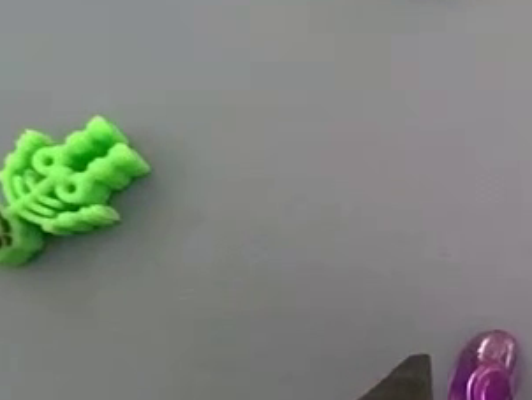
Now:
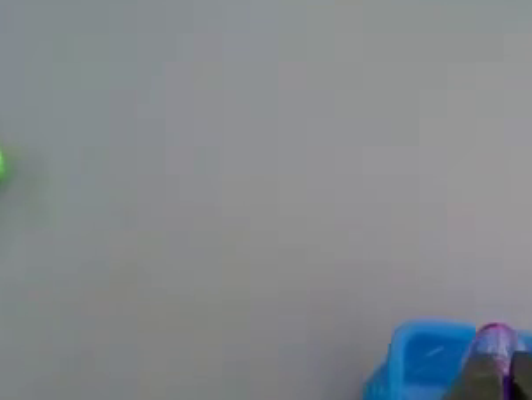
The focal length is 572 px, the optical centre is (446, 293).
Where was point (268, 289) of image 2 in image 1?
out of view
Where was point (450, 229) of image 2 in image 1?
out of view
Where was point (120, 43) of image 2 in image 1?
out of view
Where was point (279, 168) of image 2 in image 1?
out of view
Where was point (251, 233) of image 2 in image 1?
out of view
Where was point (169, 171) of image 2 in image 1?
out of view
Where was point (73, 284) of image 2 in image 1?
out of view
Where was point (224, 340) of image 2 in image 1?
out of view
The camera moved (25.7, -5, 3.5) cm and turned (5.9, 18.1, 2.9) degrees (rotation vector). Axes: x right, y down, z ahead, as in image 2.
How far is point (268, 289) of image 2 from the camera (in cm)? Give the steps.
In image 1: out of view, so can't triangulate
Depth by eye ≈ 21.0 cm
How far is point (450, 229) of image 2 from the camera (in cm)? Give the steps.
In image 1: out of view, so can't triangulate
Depth by eye ≈ 24.9 cm
